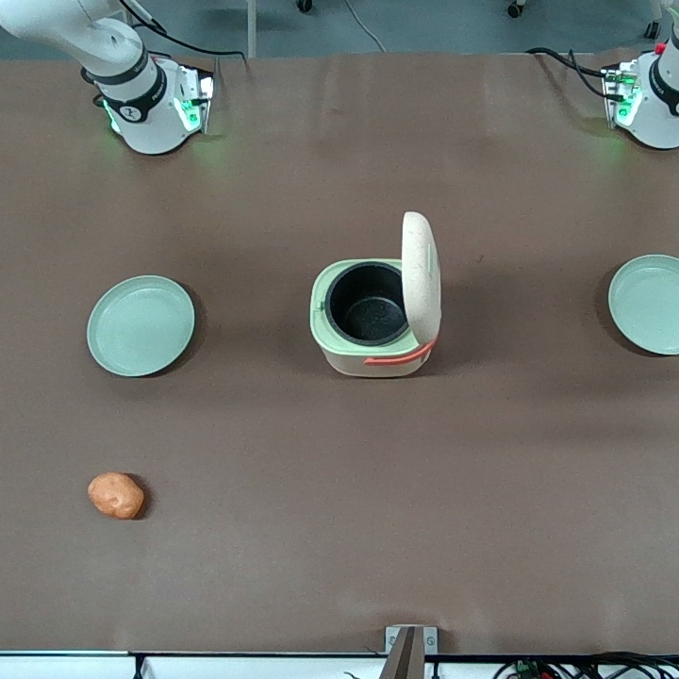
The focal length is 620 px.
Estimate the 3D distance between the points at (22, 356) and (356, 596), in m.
0.75
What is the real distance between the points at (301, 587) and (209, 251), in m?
0.65
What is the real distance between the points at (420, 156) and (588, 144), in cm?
35.2
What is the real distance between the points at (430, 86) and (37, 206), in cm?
84.8
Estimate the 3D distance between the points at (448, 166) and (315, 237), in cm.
30.8
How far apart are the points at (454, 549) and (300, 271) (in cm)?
58.1
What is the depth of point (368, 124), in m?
1.30
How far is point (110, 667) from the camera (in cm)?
96.5
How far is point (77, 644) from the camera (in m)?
0.97
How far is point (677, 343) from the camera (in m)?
1.12
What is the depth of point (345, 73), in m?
1.35
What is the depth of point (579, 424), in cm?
107.7
